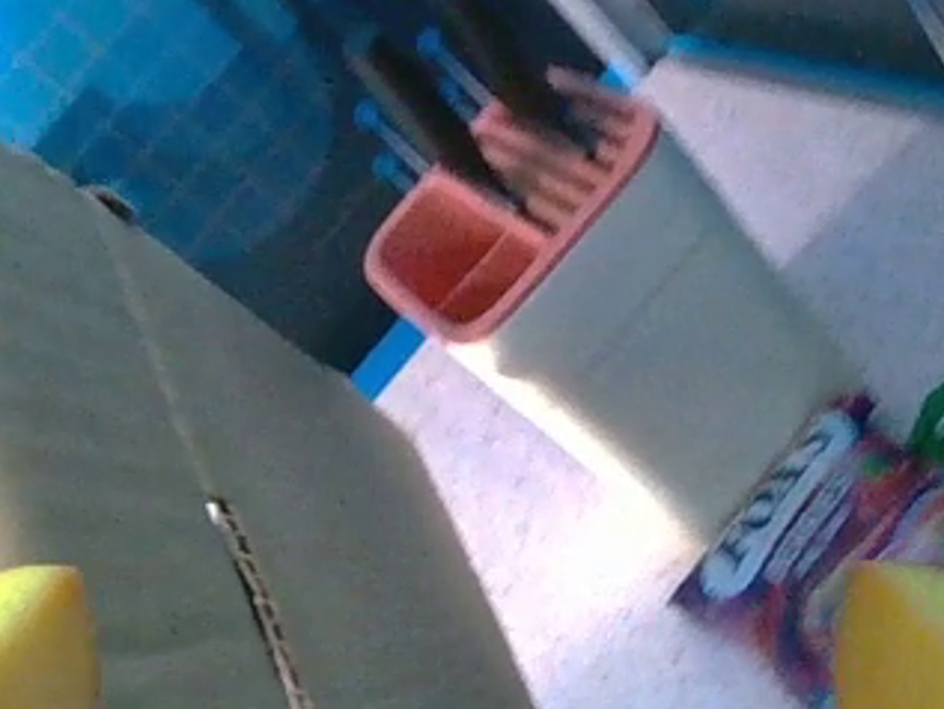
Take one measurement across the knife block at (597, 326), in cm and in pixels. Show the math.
Actual size: about 12.1 cm
Endpoints: (522, 409), (717, 196)
Size in pixels = sqrt((717 - 522)^2 + (409 - 196)^2) = 289 px
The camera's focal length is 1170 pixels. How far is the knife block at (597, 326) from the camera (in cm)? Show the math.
Depth = focal length * actual size / size in pixels = 1170 * 12.1 / 289 = 49.0 cm
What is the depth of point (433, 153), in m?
0.47
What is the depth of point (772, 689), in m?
0.50
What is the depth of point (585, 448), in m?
0.52
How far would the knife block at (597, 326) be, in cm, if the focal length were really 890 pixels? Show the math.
Depth = focal length * actual size / size in pixels = 890 * 12.1 / 289 = 37.3 cm
